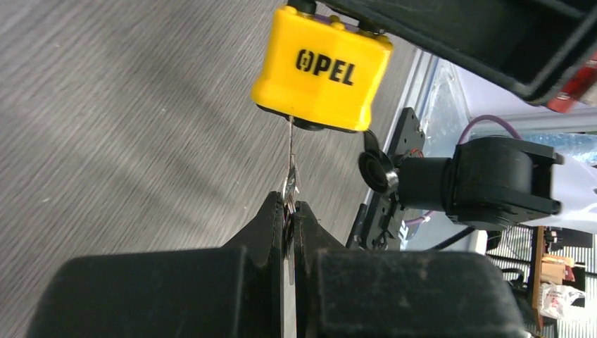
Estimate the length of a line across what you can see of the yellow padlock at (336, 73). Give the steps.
Actual size ≈ 4.1 cm
Edge pixels: (266, 52), (378, 86)
Apparent size = √((378 - 266)² + (86 - 52)²) = 117 px
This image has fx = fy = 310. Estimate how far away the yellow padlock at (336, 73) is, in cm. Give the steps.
Depth = focal length × actual size / apparent size = 310 × 4.1 / 117 = 10.9 cm
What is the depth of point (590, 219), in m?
0.263
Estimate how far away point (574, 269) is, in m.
2.174
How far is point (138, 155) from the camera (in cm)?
16.0
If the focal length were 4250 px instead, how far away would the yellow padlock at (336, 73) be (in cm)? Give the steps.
Depth = focal length × actual size / apparent size = 4250 × 4.1 / 117 = 148.9 cm
